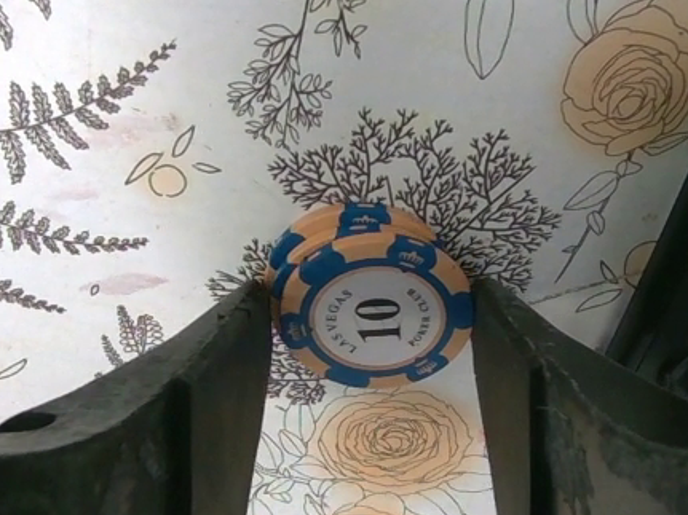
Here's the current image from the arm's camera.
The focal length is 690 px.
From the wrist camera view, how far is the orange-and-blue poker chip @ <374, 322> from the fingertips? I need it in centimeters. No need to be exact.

1

